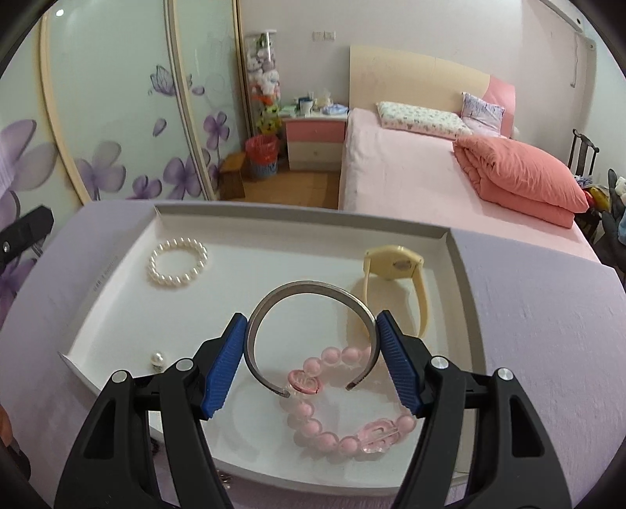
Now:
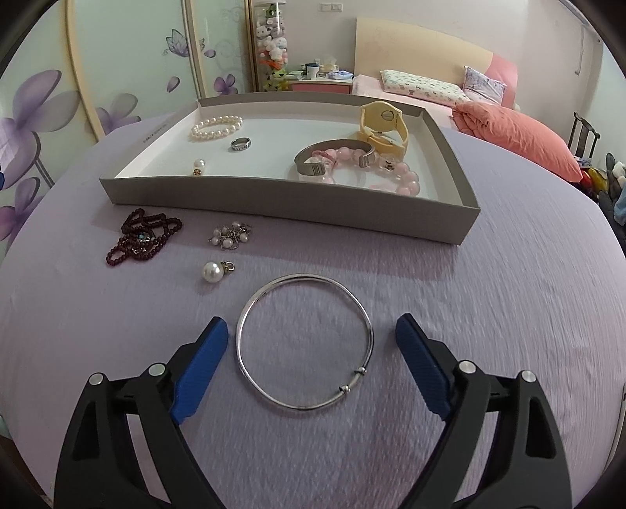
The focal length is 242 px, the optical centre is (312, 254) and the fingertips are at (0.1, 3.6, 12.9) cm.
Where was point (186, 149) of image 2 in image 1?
[142, 302]
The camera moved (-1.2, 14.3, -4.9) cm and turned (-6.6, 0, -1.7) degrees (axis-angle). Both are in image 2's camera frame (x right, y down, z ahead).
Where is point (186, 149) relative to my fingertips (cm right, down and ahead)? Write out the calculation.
Same point in image 1: (142, 302)
Lens distortion: too large to triangulate
Estimated depth ≈ 24.0 cm
Right of the camera ≈ -15.0 cm
Down from the camera ≈ -12.4 cm
From the fingertips = (right, down, depth) - fingertips = (-15.0, -12.4, 24.0) - (0.1, 3.6, 12.9) = (-15.1, -16.0, 11.1) cm
Between the fingers? no
